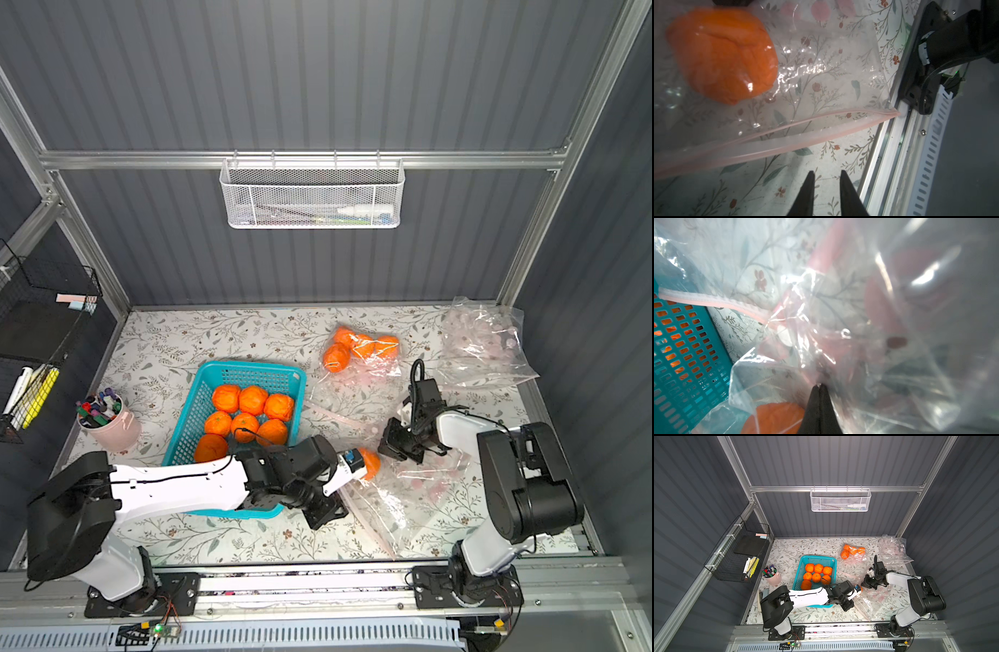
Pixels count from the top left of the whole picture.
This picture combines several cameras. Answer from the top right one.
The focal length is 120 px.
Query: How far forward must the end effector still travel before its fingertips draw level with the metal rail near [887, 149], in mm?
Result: approximately 76 mm
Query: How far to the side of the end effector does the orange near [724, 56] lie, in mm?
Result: 69 mm left
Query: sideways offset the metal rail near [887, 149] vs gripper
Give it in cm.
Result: 9.3 cm right
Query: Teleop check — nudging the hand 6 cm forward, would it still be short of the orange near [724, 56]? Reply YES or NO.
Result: NO
